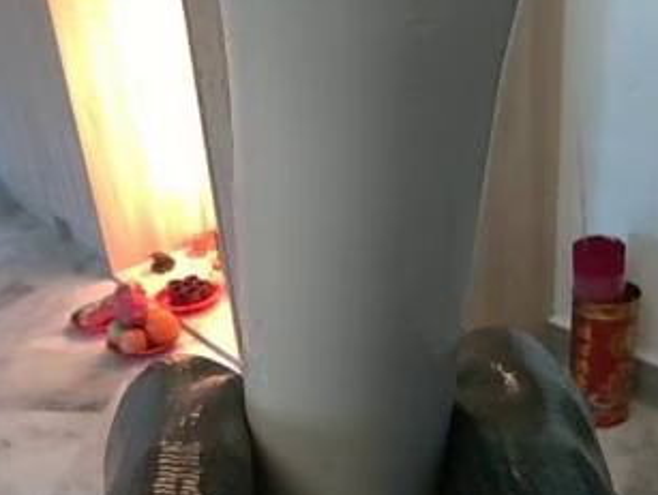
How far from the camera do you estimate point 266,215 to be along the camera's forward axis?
0.231 feet

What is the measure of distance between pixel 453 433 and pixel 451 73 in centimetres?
3.4

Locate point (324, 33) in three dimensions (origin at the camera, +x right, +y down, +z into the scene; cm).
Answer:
(0.0, -1.5, 6.3)

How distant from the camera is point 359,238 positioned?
0.226ft

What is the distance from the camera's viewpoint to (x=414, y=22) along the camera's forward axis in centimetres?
6.3

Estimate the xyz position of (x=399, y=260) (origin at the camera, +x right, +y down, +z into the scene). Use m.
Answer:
(0.006, 0.001, 0.070)

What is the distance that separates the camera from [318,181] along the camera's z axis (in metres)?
0.07

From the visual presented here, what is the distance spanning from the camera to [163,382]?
8.6 cm

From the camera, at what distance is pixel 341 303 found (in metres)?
0.07

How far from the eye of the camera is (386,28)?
63mm

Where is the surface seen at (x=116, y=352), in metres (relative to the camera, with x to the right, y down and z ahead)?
(-0.439, 0.219, 1.783)

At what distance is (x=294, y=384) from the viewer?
0.246 feet

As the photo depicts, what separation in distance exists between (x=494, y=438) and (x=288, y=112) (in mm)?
34

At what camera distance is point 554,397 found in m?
0.09
